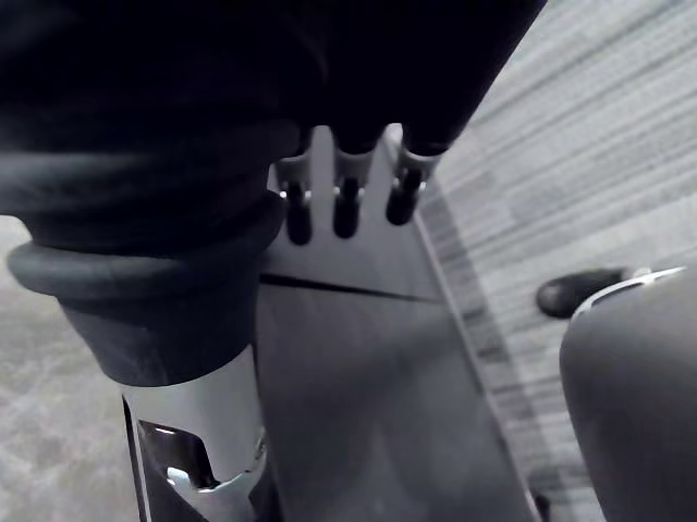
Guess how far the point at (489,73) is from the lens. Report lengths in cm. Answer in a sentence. From the lens, the point at (489,73) is about 7.1 cm away.
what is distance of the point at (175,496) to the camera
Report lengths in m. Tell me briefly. The depth of the point at (175,496) is 0.101 m.
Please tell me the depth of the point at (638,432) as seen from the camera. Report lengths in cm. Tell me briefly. The depth of the point at (638,432) is 11.8 cm.
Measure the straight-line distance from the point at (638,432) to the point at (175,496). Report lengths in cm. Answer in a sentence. The direct distance between the point at (638,432) and the point at (175,496) works out to 16.1 cm.
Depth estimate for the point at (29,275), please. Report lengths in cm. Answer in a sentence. The distance between the lens and the point at (29,275) is 4.9 cm.
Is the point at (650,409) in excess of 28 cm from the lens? No
